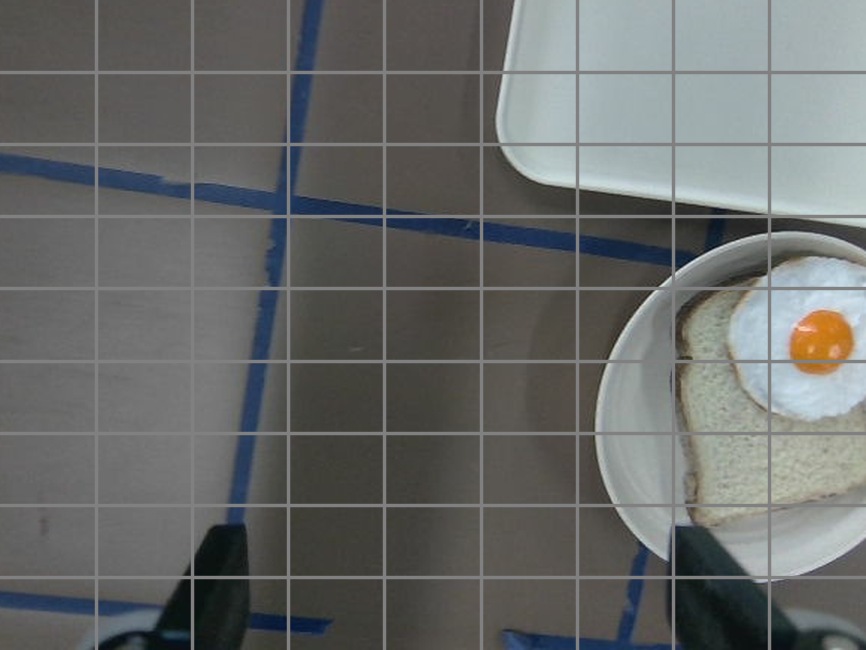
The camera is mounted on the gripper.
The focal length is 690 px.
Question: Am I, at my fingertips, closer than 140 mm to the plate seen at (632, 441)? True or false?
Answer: False

